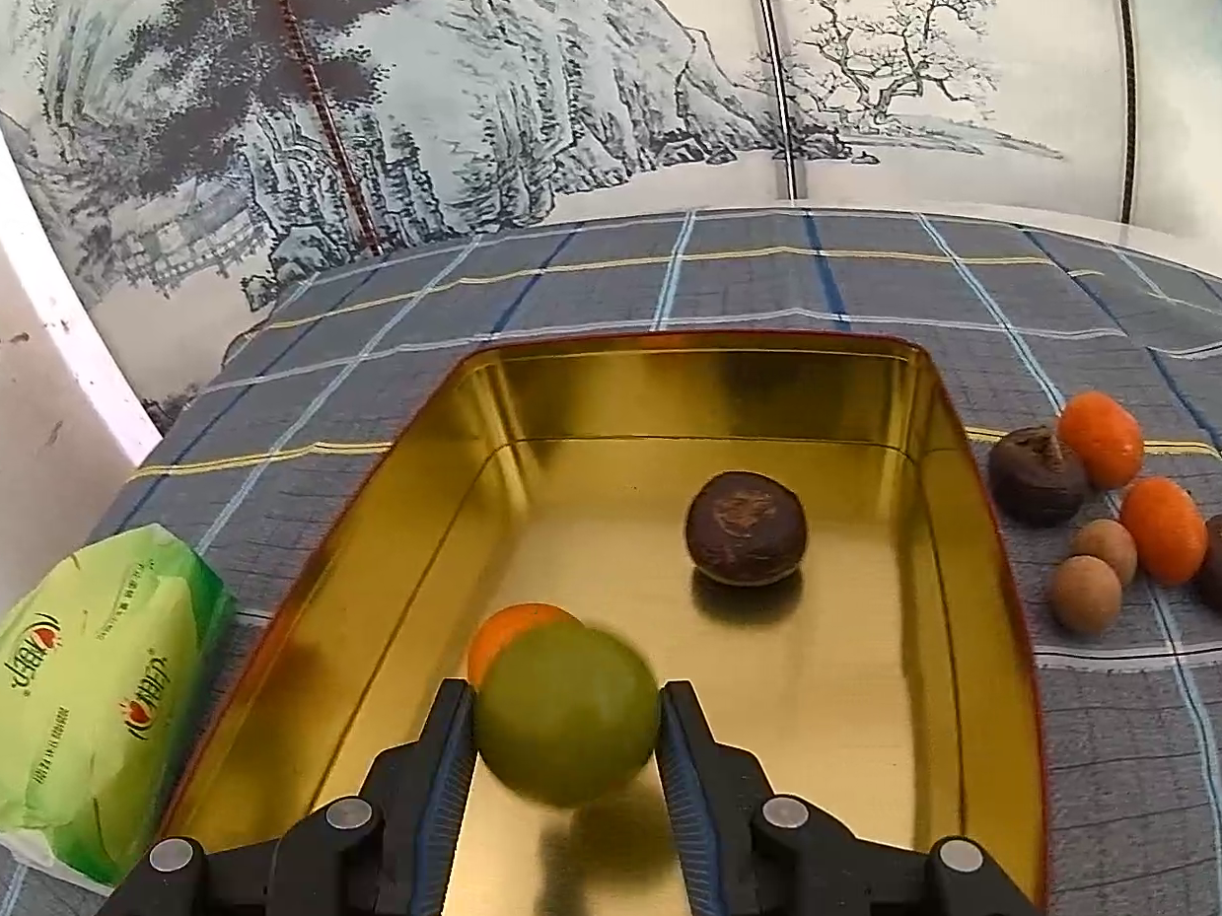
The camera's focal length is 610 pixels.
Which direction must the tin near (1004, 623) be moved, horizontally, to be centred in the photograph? left
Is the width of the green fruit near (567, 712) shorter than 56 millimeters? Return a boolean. true
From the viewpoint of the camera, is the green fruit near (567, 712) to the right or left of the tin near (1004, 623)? left
